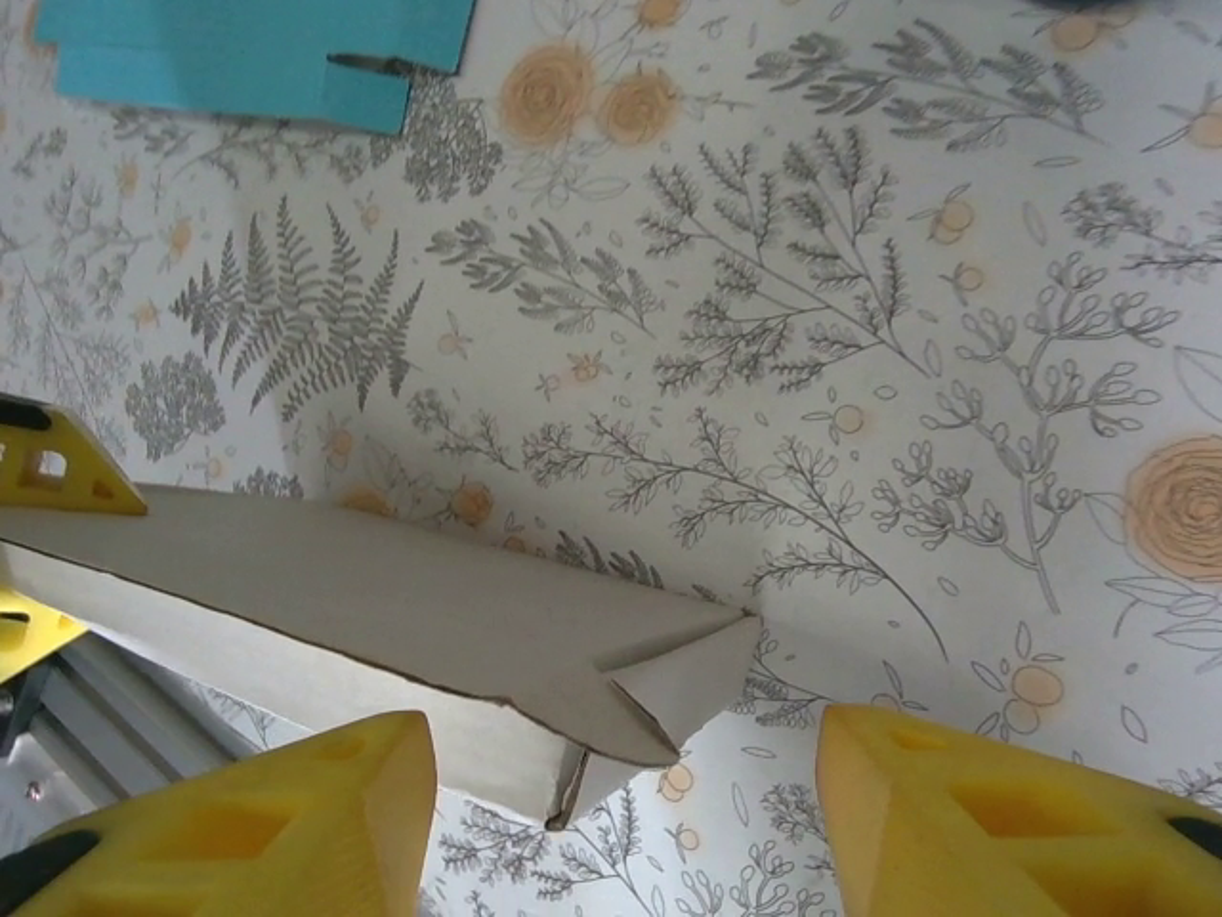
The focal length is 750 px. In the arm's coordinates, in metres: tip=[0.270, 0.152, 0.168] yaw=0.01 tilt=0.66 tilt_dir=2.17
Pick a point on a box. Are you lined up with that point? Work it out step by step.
Box: pixel (384, 595)
Where the gripper would land, going straight down: (820, 611)
Error right in the picture: about -0.078 m
Error up in the picture: about 0.013 m
Picture right, in the arm's axes = (cos(yaw), sin(yaw)) = (cos(0.01), sin(0.01)) = (1.000, 0.010)
Picture up, in the arm's axes = (-sin(yaw), cos(yaw)) = (-0.010, 1.000)
Move = error right * picture right + error up * picture up = -0.078 * (1.000, 0.010) + 0.013 * (-0.010, 1.000) = (-0.078, 0.012) m
Target = tip + move = (0.270, 0.152) + (-0.078, 0.012) = (0.192, 0.164) m
Length of the move = sqrt((-0.078)^2 + 0.012^2) = 0.079 m
Lined up (within 0.02 m)? 0.079 >= 0.02, so no
